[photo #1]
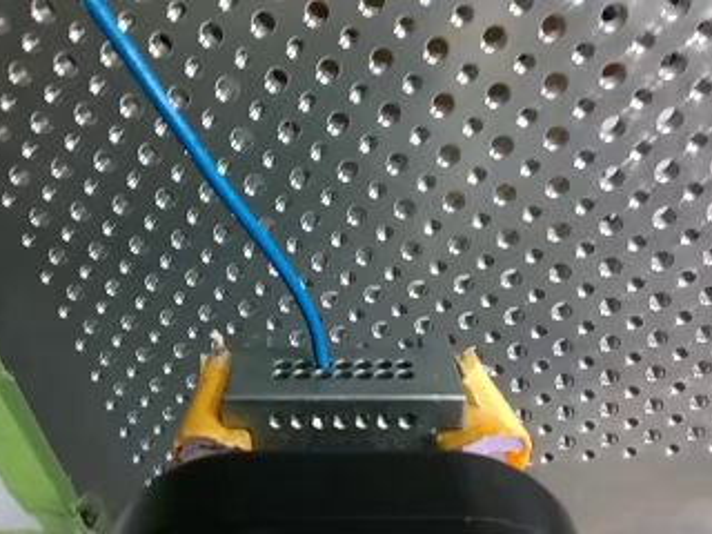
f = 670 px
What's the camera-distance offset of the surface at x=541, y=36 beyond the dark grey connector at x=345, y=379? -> 0.125 m.
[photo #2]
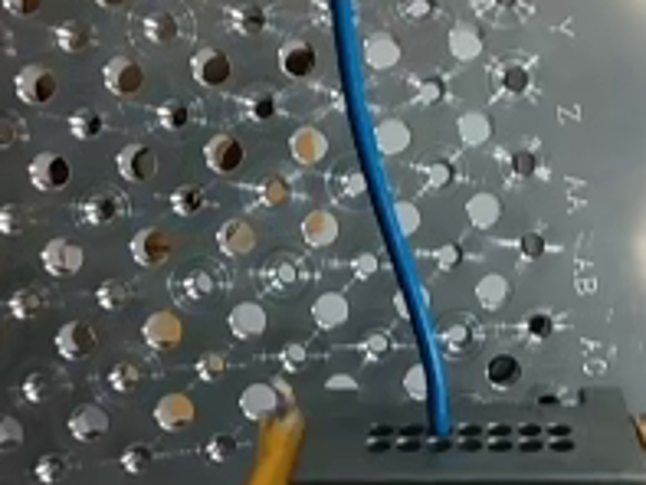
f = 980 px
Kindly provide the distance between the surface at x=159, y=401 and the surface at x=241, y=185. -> Roughly 0.055 m.
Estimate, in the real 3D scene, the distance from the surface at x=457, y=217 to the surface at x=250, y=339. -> Best guess: 0.058 m.
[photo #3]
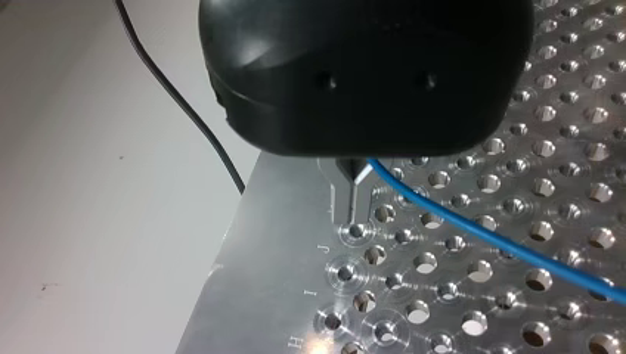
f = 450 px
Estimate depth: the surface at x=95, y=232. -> It's about 1.120 m away.
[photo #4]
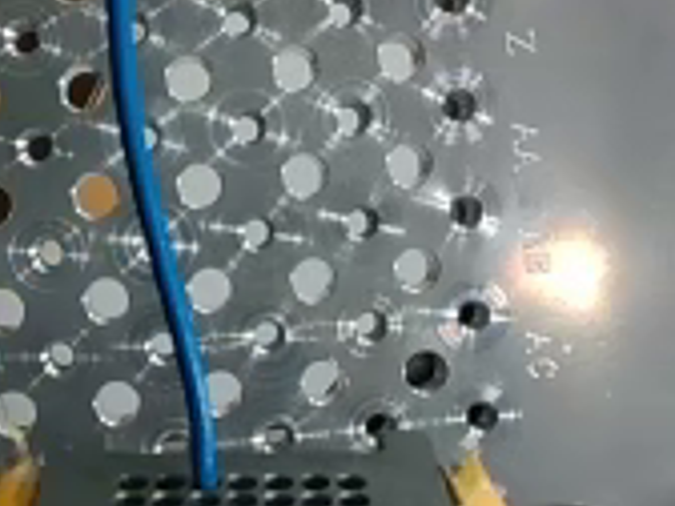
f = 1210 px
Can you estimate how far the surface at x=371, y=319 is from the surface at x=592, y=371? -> Just about 0.044 m.
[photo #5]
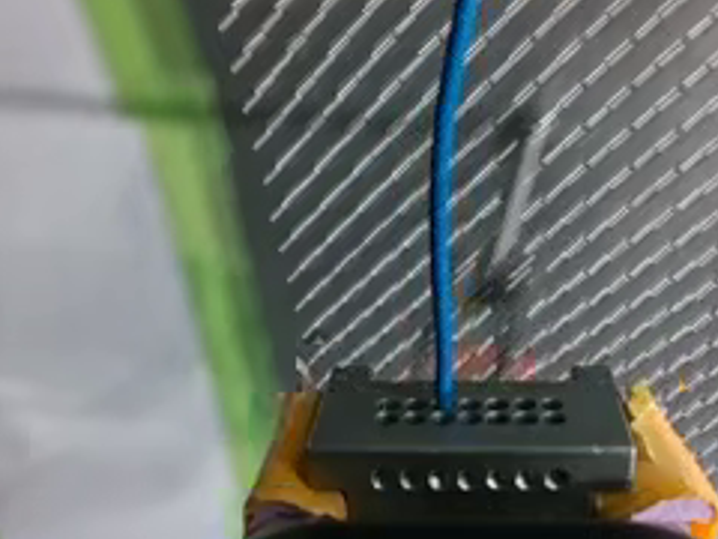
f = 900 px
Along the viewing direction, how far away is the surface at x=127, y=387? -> I'd estimate 0.596 m.
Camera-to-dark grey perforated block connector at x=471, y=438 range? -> Estimated at 0.113 m.
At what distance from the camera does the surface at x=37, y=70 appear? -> Maybe 0.458 m.
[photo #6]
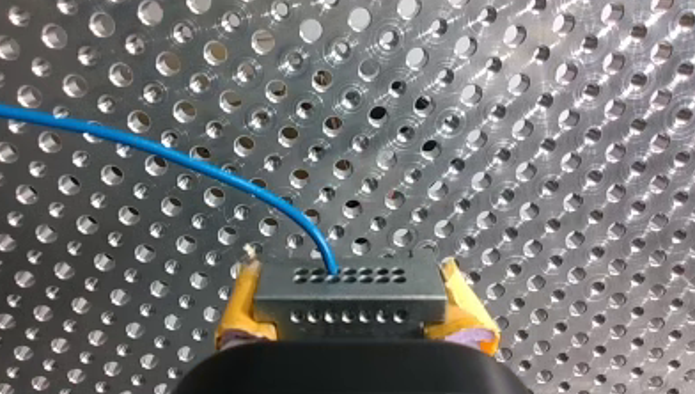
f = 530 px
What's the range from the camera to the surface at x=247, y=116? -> Its depth is about 0.228 m.
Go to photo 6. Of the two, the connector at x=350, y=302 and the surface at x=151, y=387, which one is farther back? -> The more distant is the surface at x=151, y=387.
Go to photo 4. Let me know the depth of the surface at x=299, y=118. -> Roughly 0.230 m.
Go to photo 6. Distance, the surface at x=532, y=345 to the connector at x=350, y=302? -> That's roughly 0.203 m.
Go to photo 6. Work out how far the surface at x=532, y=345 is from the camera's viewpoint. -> Roughly 0.281 m.
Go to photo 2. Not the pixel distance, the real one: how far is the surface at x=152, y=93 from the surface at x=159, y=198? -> It's about 0.024 m.
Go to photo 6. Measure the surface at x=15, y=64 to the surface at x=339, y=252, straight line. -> About 0.159 m, straight-line.
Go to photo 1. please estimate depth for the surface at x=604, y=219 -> About 0.279 m.
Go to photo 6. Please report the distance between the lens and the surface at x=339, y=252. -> Maybe 0.256 m.
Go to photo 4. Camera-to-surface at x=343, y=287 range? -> 0.232 m from the camera.
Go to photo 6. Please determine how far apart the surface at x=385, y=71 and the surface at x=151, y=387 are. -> It comes to 0.203 m.
